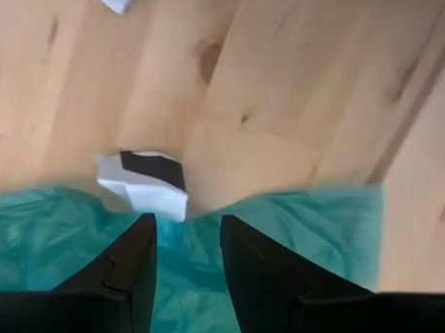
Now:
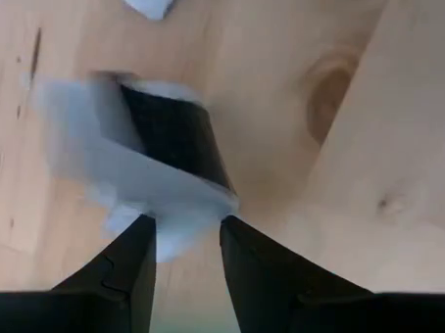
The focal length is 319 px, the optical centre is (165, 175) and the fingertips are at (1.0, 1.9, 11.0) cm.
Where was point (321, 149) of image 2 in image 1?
[208, 87]
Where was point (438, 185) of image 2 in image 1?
[272, 110]
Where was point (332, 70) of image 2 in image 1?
[213, 43]
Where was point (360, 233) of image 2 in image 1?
[232, 137]
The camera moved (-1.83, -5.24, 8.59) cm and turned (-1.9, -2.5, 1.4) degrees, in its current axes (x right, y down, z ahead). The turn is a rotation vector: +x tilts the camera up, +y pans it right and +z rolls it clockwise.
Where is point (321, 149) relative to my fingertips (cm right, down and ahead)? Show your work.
In image 1: (208, 87)
Lens distortion: small
Corrected for the turn = (208, 87) rotated by (1.9, 2.5, -1.4) degrees = (220, 74)
Parallax in x = 220 - 321 = -101 px
Pixels from centre = 220 - 165 = 55 px
Depth = (focal length * move right - pixels from centre * move ahead) / parallax = (319 * (-1.83) - 55 * 8.59) / (-101) = (-583.77 - 472.45) / (-101) = -1056.22 / (-101) = 10.5 cm
Right of the camera = (x - centre x) * depth / focal length = (321 - 165) * 10.5 / 319 = 5.1 cm
Down from the camera = (y - centre y) * depth / focal length = (149 - 175) * 10.5 / 319 = -0.9 cm
From the fingertips = (right, down, depth) - fingertips = (5.1, -0.9, 10.5) - (1.0, 1.9, 11.0) = (4.1, -2.8, -0.5) cm
Between the fingers? no
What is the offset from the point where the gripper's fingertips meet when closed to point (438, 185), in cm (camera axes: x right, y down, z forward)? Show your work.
In image 1: (272, 110)
Lens distortion: small
Corrected for the turn = (272, 110) rotated by (1.9, 2.5, -1.4) degrees = (287, 95)
Parallax in x = 287 - 438 = -151 px
Pixels from centre = 287 - 165 = 122 px
Depth = (focal length * move right - pixels from centre * move ahead) / parallax = (319 * (-1.83) - 122 * 8.59) / (-151) = (-583.77 - 1047.98) / (-151) = -1631.75 / (-151) = 10.8 cm
Right of the camera ~ 9.4 cm
Down from the camera ~ 0.3 cm
From the fingertips = (right, down, depth) - fingertips = (9.4, 0.3, 10.8) - (1.0, 1.9, 11.0) = (8.4, -1.6, -0.2) cm
Between the fingers? no
